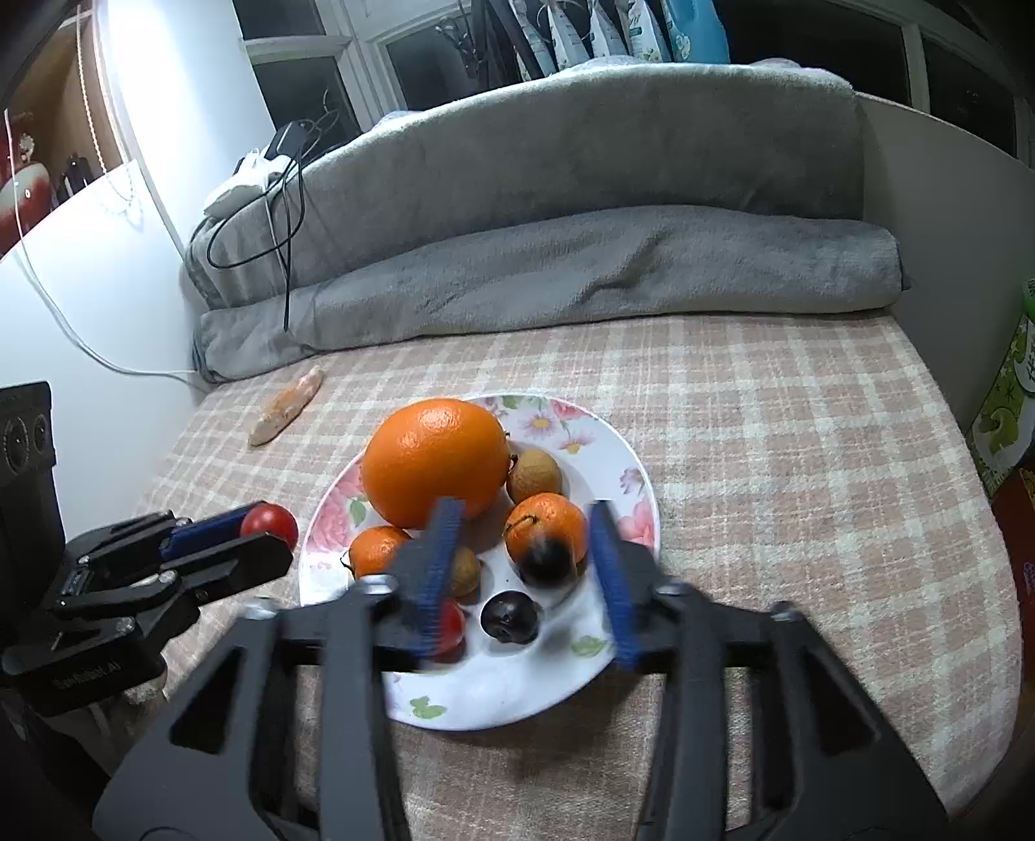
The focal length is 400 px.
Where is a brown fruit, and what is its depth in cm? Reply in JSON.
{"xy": [533, 475], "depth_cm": 18.6}
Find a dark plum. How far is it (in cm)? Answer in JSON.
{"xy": [510, 617], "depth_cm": 14.4}
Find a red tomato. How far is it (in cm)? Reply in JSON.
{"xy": [273, 521], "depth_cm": 12.4}
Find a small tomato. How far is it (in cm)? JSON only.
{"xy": [452, 625], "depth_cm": 14.2}
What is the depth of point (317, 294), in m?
0.376
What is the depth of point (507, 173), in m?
0.292
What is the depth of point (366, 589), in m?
0.074
